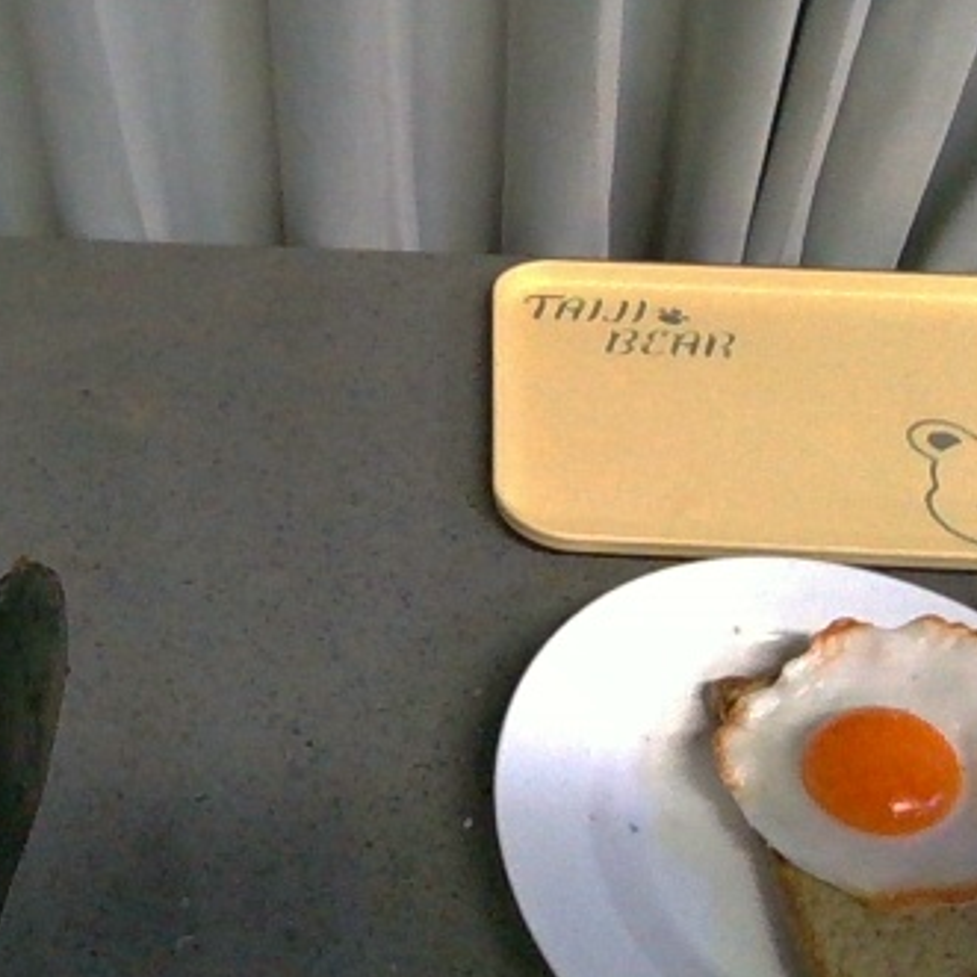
The TCP must translate sideways to align with the plate at pixel (618, 816), by 2.0 in to the right.
Looking down the gripper's axis, the fingertips are behind the egg bread at pixel (901, 768) by 6.1 in.
In the gripper frame, the vertical correction needed to align with the egg bread at pixel (901, 768) is 8.0 in down.
The gripper-frame vertical offset from the gripper line to the plate at pixel (618, 816) comes out to 9.1 in down.
Along where the gripper points, the separation between its tips and the plate at pixel (618, 816) is 6.5 in.
Taken left-right from the claw, the egg bread at pixel (901, 768) is located 5.1 in to the right.
